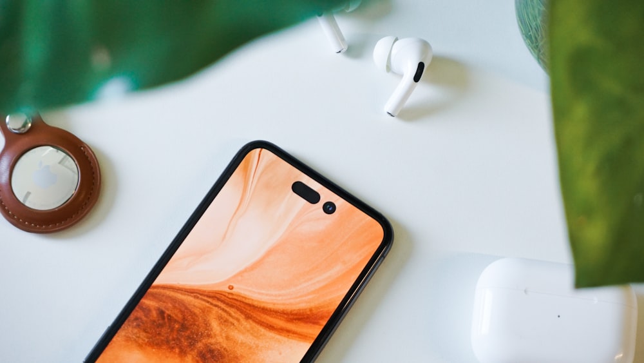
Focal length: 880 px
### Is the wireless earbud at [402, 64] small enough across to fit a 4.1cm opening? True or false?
true

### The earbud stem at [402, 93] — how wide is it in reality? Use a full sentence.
The earbud stem at [402, 93] is approximately 0.6cm in width.

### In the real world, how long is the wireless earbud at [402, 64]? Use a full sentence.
The length of the wireless earbud at [402, 64] is about 3.0cm.

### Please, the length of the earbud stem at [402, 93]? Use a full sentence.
The longest visible dimension of the earbud stem at [402, 93] is 2.0cm.

